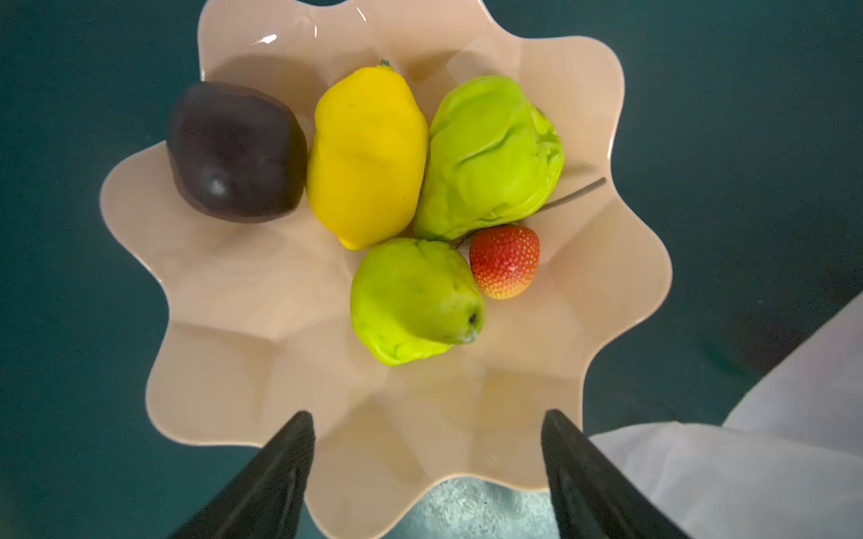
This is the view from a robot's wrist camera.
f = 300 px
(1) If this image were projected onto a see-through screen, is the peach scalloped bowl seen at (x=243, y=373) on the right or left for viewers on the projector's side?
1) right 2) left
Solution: 2
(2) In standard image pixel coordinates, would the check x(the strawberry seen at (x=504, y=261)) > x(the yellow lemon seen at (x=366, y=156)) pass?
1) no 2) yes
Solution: 2
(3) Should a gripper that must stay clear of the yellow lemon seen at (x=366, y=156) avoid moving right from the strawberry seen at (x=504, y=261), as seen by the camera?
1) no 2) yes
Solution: 1
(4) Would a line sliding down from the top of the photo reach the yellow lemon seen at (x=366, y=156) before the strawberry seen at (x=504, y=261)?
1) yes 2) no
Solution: 1
